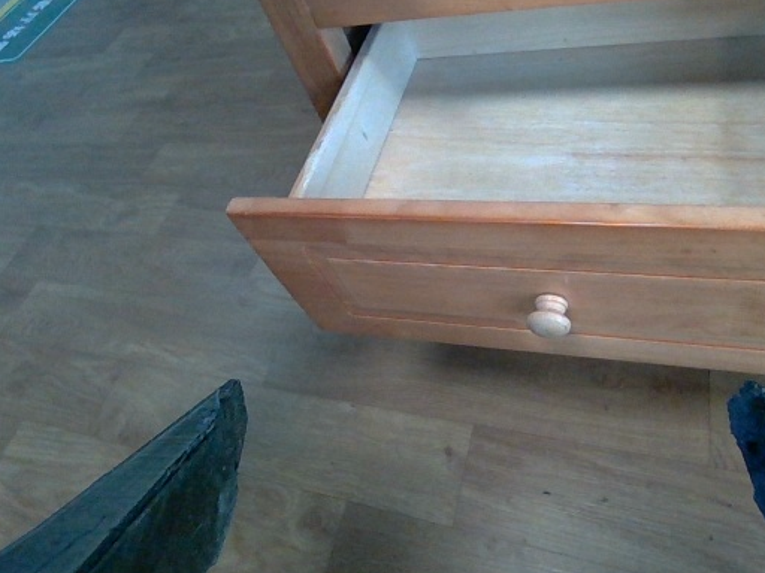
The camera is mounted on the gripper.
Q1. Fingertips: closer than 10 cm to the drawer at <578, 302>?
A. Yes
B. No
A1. B

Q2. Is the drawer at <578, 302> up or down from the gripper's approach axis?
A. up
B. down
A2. B

